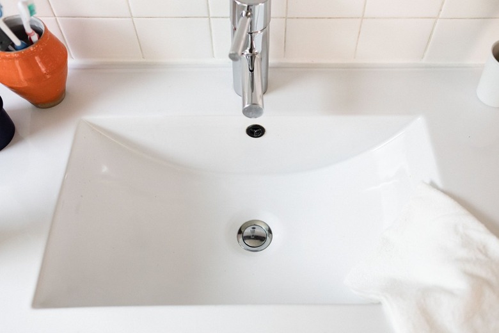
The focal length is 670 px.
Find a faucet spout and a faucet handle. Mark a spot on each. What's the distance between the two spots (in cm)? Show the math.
Faucet spout: at (252, 86), depth ≈ 97.1 cm
Faucet handle: at (240, 37), depth ≈ 90.1 cm
Difference in the image plane ≈ 6.0 cm
Depth difference = 97.1 - 90.1 = 7.0 cm
Total distance = √(difference in the image plane² + depth difference²) = √(6.0² + 7.0²) = 9.2 cm
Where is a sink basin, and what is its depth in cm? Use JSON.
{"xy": [212, 189], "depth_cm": 115.6}
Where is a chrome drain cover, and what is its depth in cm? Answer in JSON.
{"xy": [254, 235], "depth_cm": 111.6}
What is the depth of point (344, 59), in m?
1.175
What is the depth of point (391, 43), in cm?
114.6
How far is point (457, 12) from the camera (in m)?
1.100
